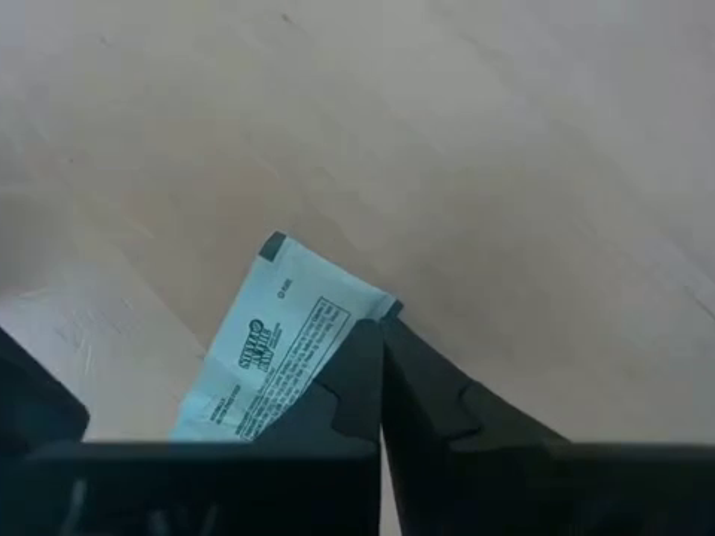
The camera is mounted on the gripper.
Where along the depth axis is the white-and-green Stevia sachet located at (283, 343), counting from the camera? Roughly 0.099 metres from the viewpoint.
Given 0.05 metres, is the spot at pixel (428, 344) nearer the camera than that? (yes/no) no
